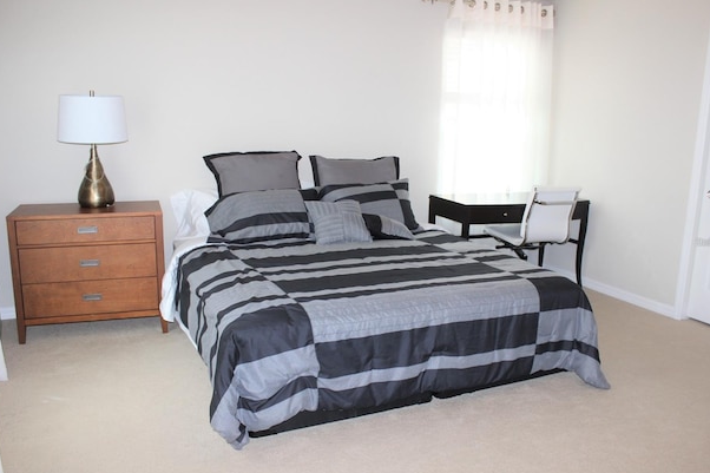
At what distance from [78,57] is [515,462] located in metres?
3.44

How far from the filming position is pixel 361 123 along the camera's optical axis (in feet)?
15.3

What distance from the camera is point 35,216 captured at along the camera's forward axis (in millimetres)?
3491

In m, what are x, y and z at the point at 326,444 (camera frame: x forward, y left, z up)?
(2.57, 0.12, -0.87)

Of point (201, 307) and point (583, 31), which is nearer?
point (201, 307)

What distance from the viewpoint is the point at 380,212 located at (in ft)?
13.2

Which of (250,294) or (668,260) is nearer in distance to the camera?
(250,294)

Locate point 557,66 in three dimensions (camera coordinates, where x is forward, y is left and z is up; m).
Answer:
(5.11, -1.68, 1.41)

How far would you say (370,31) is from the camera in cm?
456

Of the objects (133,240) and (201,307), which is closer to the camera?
(201,307)

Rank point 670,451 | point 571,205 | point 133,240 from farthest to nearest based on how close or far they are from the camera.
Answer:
point 571,205 > point 133,240 > point 670,451

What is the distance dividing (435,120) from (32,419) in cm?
342

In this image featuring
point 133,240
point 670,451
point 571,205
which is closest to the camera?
point 670,451

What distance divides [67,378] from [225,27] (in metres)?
2.43

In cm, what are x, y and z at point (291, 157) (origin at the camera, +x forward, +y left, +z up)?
(423, 43, 54)

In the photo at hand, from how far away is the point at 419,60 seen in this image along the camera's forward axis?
4.73 metres

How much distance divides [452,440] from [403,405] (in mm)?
330

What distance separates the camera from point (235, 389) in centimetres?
244

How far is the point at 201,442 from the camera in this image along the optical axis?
2.57m

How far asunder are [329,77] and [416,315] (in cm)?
239

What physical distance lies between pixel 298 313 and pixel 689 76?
3.12 meters

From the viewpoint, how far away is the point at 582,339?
3049 millimetres

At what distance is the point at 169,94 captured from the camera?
4124mm
